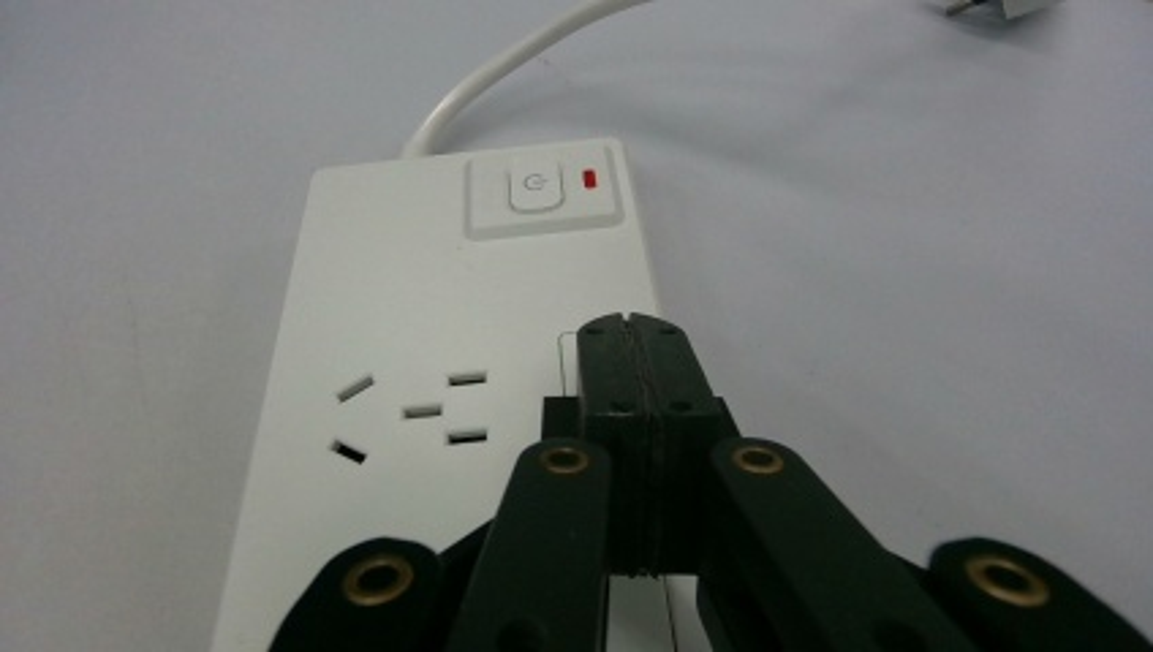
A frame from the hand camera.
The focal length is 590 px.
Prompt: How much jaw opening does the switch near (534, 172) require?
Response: approx. 1.3 cm

